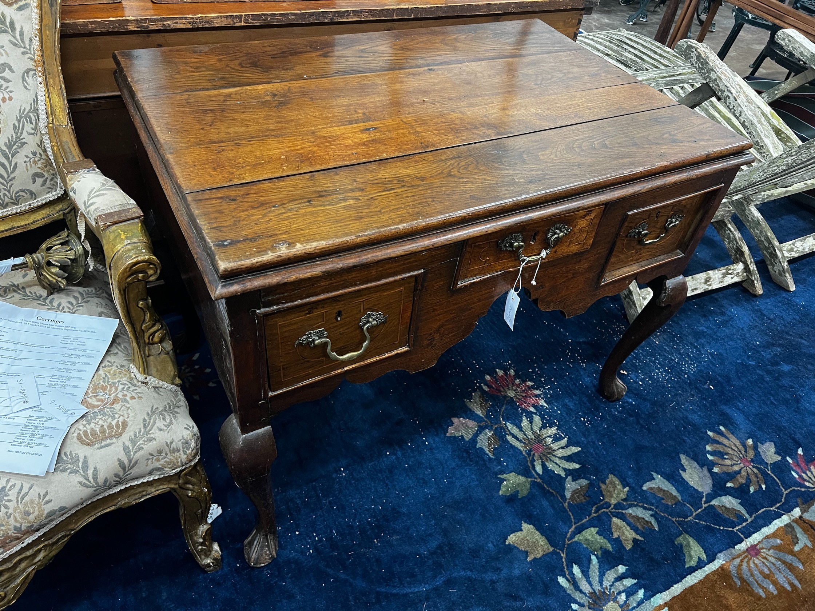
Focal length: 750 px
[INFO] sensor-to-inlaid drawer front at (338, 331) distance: 1003 mm
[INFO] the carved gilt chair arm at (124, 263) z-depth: 932 mm
